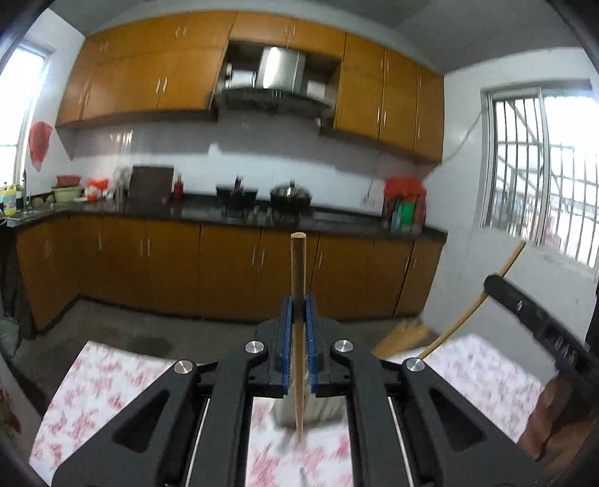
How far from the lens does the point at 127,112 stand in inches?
45.93

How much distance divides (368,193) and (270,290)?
4.344 ft

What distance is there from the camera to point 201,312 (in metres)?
1.484

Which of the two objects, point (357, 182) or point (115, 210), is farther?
point (357, 182)

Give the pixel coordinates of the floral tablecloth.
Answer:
(105, 378)

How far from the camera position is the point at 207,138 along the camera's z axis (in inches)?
67.22

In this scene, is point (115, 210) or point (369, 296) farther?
point (369, 296)

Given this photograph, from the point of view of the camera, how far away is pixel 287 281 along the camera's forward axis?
1.552 meters

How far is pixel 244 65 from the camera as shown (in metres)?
1.564

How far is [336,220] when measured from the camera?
1896 mm

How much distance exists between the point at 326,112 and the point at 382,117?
0.465 m

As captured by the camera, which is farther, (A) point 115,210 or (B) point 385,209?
(B) point 385,209

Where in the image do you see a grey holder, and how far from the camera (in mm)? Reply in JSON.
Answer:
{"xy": [322, 410], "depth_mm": 314}

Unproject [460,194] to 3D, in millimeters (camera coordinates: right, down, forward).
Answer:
(1400, -418, 1608)

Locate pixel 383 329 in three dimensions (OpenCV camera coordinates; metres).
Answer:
(0.700, 0.715, 1.729)

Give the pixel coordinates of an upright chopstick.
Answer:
(298, 270)

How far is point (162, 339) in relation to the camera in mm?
1222

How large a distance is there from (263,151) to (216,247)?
3.124ft

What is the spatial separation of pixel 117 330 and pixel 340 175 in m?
2.222

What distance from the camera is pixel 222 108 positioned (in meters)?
1.630
